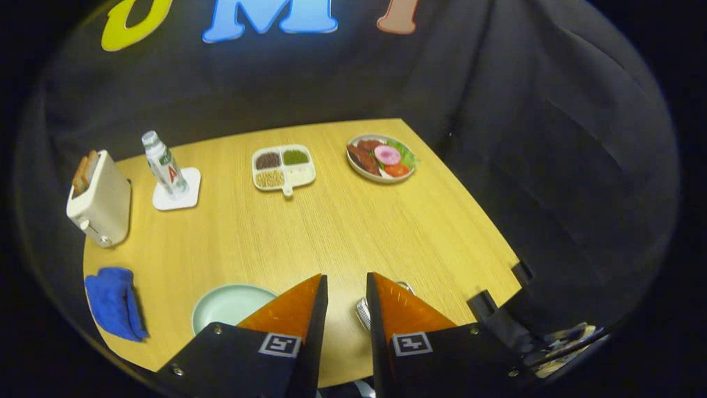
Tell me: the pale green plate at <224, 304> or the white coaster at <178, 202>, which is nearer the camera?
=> The pale green plate
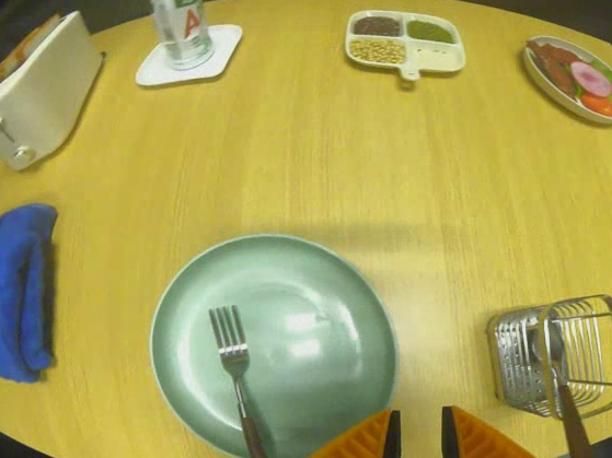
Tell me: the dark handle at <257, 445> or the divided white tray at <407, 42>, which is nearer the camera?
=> The dark handle
